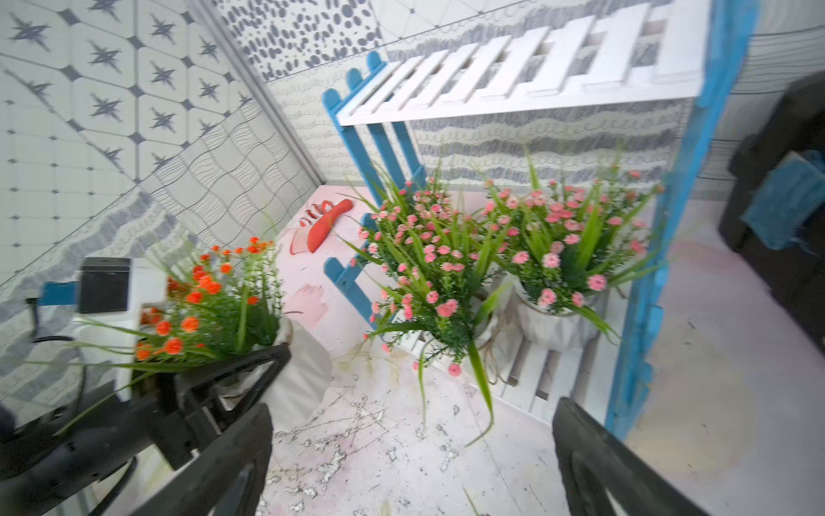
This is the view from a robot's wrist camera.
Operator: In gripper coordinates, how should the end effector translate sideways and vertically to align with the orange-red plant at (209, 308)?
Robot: Left by 15.2 centimetres, down by 4.5 centimetres.
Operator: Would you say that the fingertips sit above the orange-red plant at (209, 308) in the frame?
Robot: No.
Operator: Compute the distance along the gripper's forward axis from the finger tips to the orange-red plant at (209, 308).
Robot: 11.5 centimetres.
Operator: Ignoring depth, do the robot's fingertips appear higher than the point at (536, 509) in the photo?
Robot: Yes.
